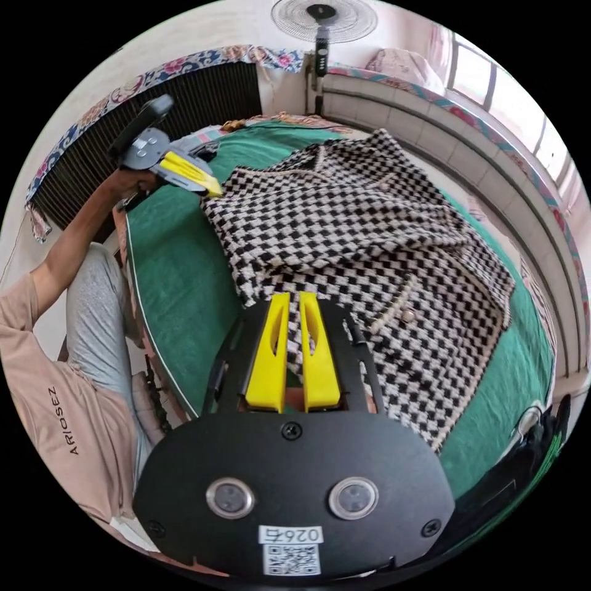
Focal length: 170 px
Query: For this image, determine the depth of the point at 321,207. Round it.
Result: 27 centimeters
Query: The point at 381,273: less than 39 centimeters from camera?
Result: Yep
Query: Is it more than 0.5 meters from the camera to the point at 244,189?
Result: Nope
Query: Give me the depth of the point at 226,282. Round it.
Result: 25 centimeters
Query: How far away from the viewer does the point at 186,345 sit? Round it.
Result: 22 centimeters
